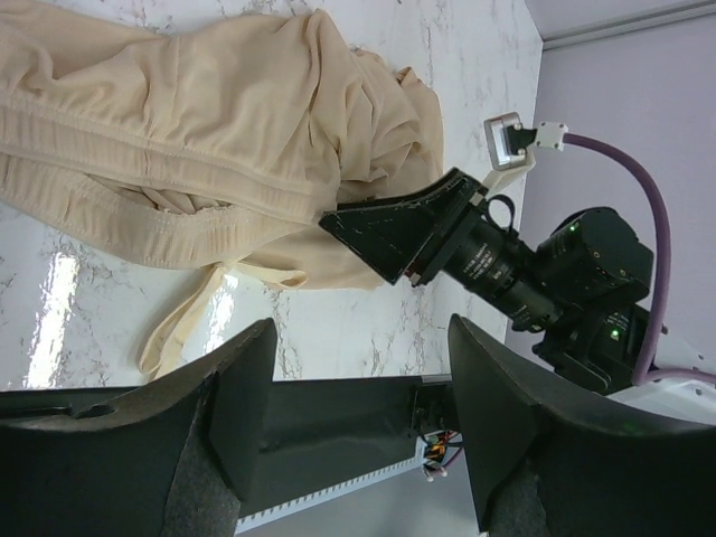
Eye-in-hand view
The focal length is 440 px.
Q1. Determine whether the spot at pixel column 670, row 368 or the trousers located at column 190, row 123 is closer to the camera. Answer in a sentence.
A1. Out of the spot at pixel column 670, row 368 and the trousers located at column 190, row 123, closest to the camera is the trousers located at column 190, row 123.

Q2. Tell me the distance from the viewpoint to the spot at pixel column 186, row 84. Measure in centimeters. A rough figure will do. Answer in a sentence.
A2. From where the picture was taken, the spot at pixel column 186, row 84 is about 30 cm away.

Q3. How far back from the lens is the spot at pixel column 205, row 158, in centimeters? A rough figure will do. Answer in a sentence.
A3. The spot at pixel column 205, row 158 is at a depth of 29 cm.

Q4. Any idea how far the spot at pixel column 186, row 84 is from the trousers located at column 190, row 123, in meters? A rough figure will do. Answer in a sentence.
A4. The actual distance between the spot at pixel column 186, row 84 and the trousers located at column 190, row 123 is close to 0.03 m.

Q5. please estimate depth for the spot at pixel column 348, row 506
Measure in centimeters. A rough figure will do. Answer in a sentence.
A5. The range from the camera to the spot at pixel column 348, row 506 is 49 cm.

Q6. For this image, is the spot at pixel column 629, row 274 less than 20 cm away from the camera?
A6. no

